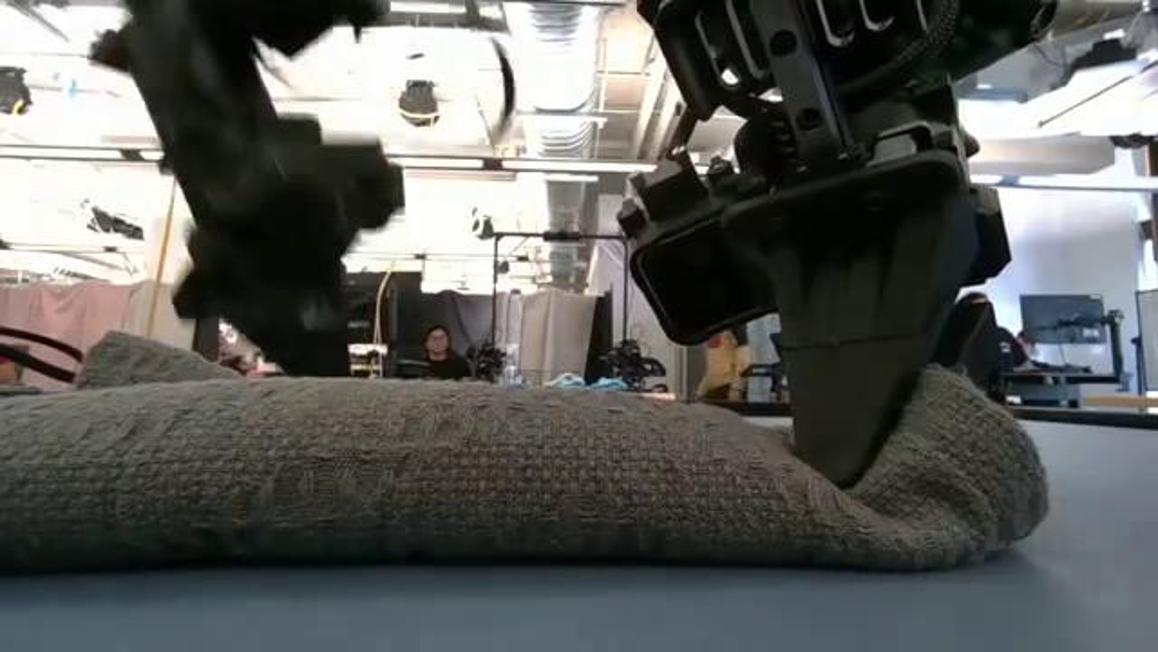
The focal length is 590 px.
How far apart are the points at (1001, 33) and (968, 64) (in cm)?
2.0
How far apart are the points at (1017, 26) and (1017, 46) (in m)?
0.01
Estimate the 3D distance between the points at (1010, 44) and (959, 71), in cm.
2.2
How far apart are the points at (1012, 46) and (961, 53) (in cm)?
1.8
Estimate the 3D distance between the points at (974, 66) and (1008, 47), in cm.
1.5
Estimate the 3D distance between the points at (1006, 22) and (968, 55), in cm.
1.7
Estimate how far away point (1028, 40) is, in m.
0.24
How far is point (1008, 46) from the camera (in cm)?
24.1
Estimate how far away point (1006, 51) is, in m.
0.25
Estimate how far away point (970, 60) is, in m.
0.25
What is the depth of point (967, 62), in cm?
25.2
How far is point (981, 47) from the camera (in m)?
0.24
